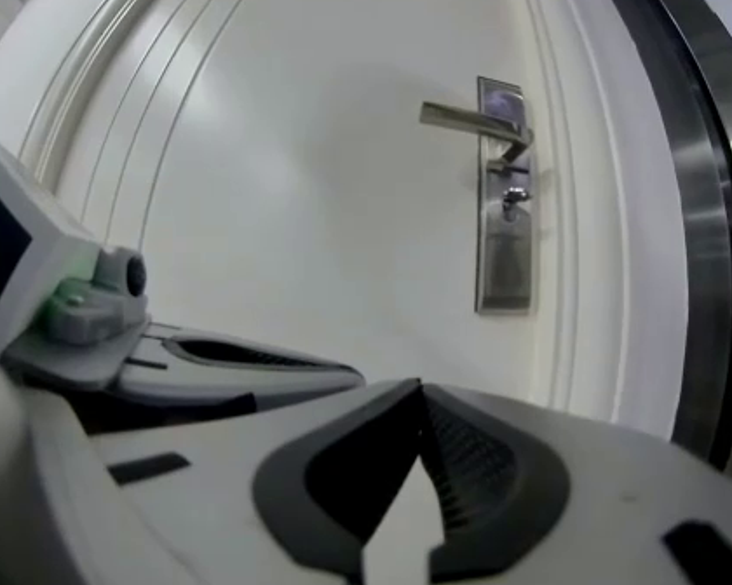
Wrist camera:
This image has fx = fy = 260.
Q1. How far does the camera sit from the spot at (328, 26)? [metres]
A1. From where the picture was taken, the spot at (328, 26) is about 0.278 m away.

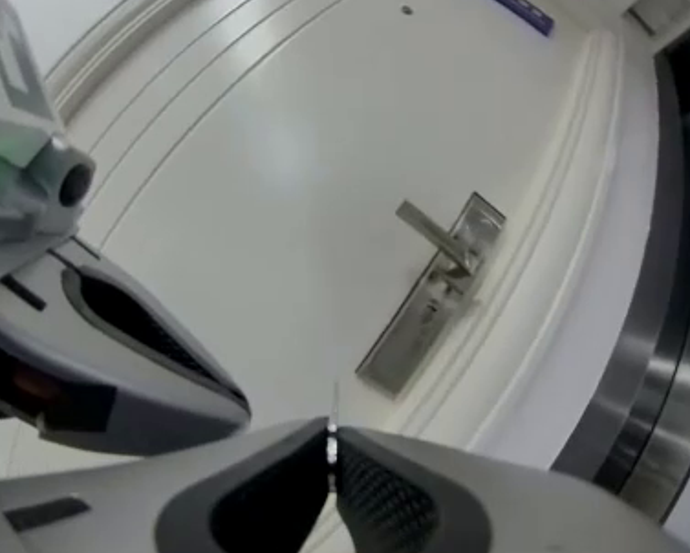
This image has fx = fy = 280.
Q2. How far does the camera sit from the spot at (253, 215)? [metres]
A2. From where the picture was taken, the spot at (253, 215) is about 0.372 m away.

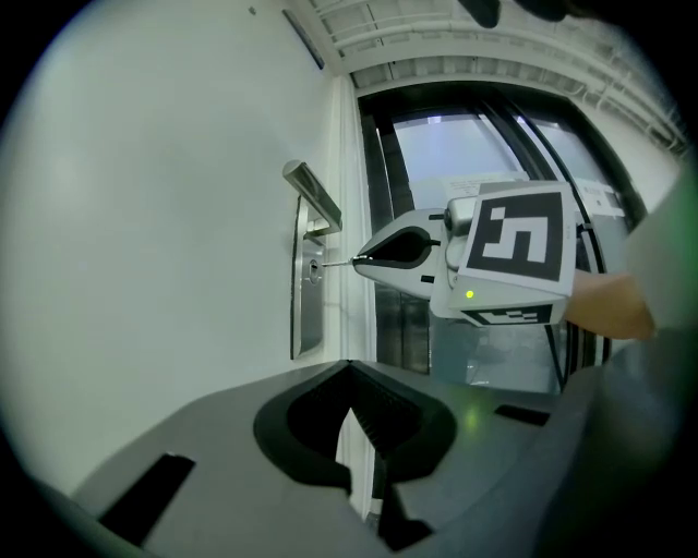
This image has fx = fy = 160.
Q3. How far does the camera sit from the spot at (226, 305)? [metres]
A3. From where the picture was taken, the spot at (226, 305) is about 0.126 m away.

